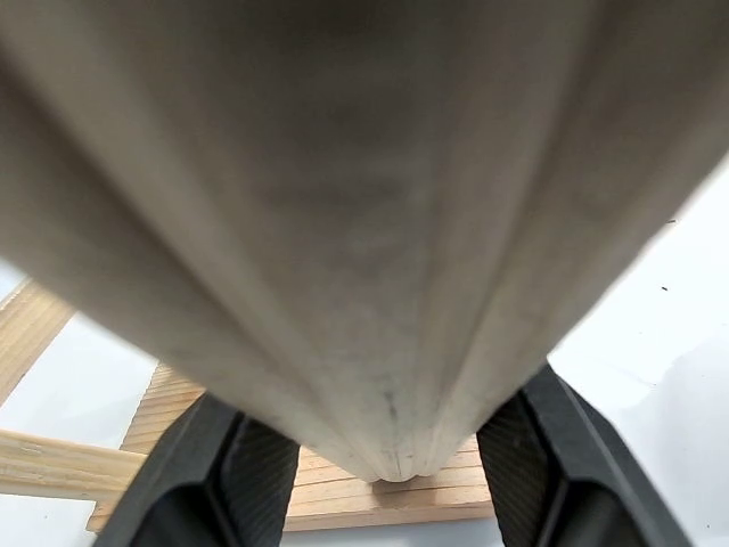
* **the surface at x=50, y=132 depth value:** 1.4 inches
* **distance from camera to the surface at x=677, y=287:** 8.7 inches
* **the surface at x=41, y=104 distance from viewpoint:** 1.3 inches
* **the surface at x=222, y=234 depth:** 1.5 inches
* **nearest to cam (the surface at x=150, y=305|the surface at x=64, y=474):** the surface at x=150, y=305
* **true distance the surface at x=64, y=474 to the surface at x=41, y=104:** 6.8 inches
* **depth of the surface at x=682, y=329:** 8.0 inches
